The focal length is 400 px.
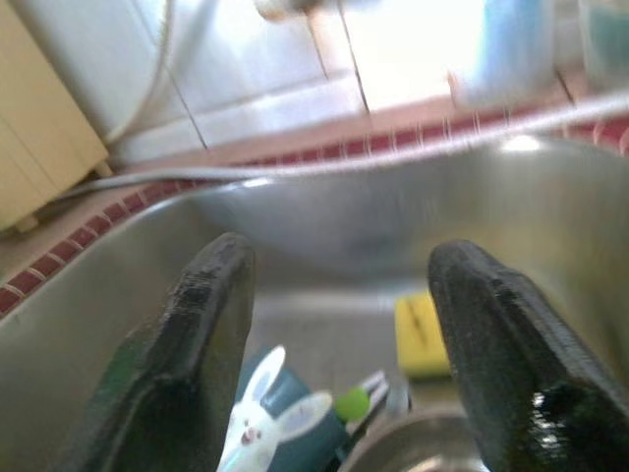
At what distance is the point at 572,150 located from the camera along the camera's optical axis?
21.4 centimetres

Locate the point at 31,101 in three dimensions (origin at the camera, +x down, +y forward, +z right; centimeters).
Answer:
(-12.4, 37.7, -26.7)

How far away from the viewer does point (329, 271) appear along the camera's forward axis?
355mm

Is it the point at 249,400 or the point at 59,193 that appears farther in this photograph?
the point at 59,193

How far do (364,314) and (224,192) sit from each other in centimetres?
16.2

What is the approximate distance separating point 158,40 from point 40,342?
0.282 metres

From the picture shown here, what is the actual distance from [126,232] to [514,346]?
357 millimetres

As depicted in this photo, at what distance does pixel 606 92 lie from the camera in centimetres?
20.4

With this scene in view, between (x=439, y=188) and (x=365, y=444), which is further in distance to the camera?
(x=439, y=188)

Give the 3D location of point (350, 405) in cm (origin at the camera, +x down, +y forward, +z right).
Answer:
(12.1, 27.4, 2.7)

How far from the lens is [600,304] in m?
0.221

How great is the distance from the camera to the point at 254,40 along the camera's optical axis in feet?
1.134

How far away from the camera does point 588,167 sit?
0.682 ft

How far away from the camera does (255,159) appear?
341 millimetres

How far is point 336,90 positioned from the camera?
34.8 cm

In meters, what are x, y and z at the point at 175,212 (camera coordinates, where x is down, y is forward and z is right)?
(-0.017, 0.365, -0.126)

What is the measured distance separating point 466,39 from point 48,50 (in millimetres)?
421

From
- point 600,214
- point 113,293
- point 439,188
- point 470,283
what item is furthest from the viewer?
point 113,293

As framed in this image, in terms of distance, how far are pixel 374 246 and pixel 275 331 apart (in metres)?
0.132

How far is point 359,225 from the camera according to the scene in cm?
31.4

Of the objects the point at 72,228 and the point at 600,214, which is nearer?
the point at 600,214

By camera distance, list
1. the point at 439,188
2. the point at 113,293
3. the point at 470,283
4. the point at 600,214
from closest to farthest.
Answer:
the point at 470,283 < the point at 600,214 < the point at 439,188 < the point at 113,293
